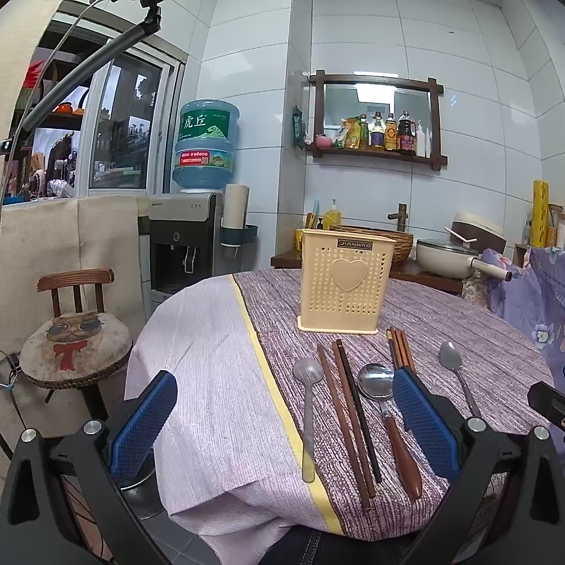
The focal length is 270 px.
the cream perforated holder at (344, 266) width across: 132 mm
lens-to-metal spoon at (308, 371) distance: 291 mm
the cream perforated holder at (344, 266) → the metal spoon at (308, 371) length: 168 mm
